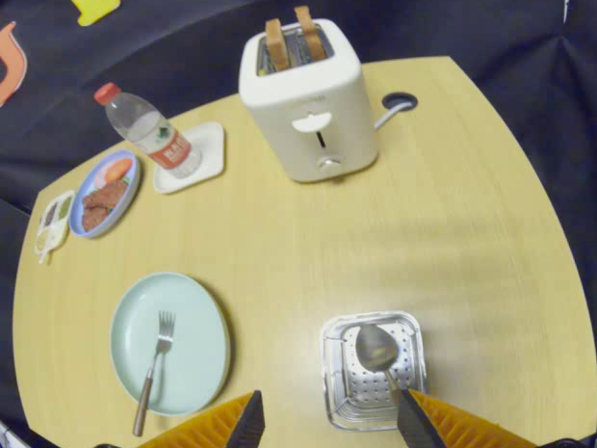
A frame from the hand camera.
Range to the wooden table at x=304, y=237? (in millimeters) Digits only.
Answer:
378
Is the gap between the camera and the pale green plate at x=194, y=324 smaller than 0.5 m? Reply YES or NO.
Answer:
YES
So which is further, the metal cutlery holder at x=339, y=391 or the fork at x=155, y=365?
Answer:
fork
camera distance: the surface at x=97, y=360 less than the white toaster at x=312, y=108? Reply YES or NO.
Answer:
NO
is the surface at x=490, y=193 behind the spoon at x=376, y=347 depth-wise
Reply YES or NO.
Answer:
YES
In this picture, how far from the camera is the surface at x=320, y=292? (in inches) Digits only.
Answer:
13.2
